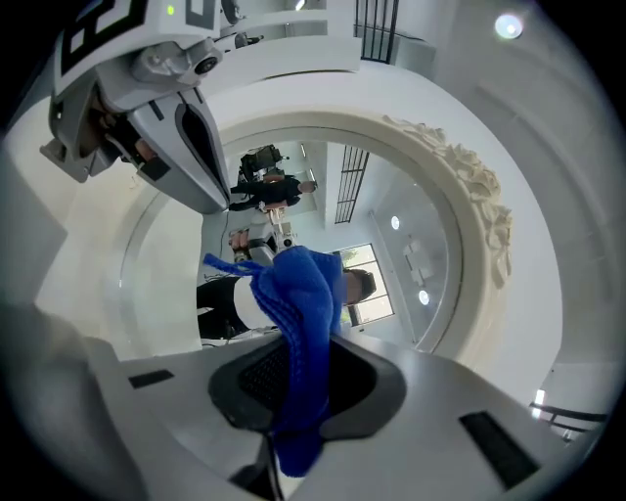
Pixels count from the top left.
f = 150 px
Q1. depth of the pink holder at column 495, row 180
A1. pink holder not visible

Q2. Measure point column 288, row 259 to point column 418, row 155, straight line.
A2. 24.8 cm

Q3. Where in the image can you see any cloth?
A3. column 303, row 293

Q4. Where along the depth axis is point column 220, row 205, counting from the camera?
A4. 11.1 cm

